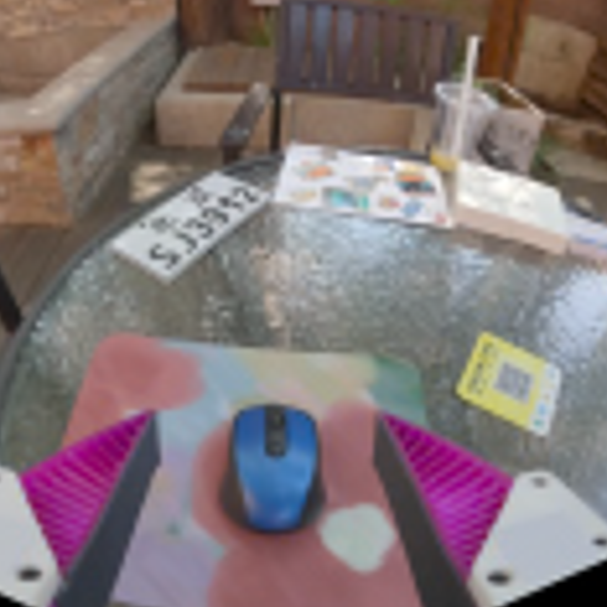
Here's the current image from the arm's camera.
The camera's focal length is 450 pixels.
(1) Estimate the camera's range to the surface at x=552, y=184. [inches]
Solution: Approximately 86.8 inches.
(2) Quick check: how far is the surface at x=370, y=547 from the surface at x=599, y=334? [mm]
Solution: Approximately 324 millimeters.
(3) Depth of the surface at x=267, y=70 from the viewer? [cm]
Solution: Approximately 224.5 centimeters.
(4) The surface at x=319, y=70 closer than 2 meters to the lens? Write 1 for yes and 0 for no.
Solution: 1
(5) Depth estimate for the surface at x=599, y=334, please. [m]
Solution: Approximately 0.400 meters.
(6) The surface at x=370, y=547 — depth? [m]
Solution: Approximately 0.253 meters.
